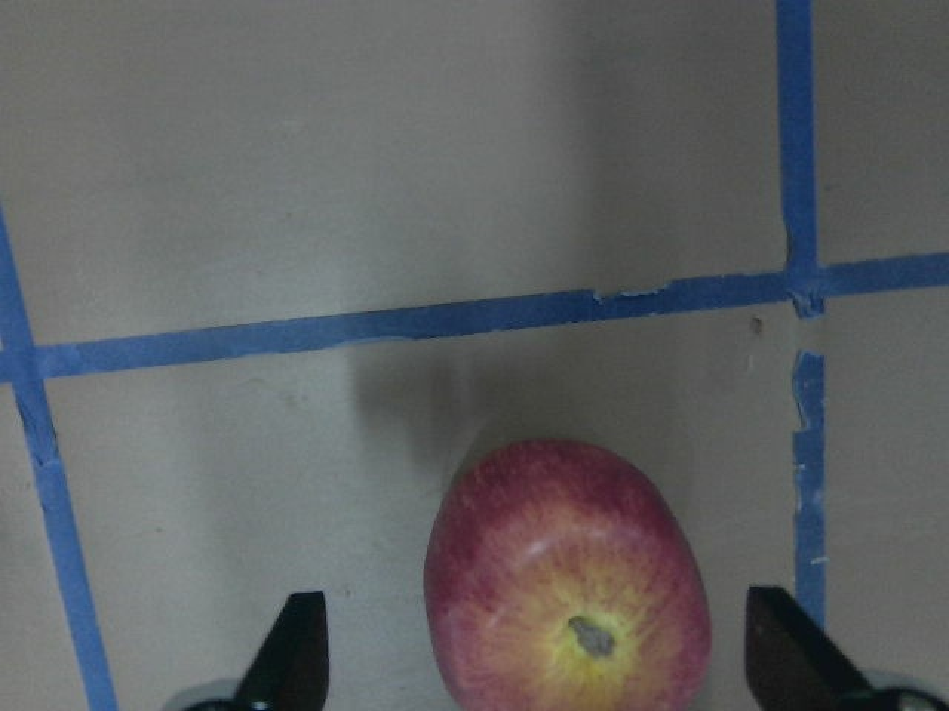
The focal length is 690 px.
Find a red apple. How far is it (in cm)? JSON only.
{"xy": [565, 596], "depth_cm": 15.6}
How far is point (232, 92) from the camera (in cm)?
18.5
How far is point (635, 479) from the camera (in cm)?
17.9
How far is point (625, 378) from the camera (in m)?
0.203
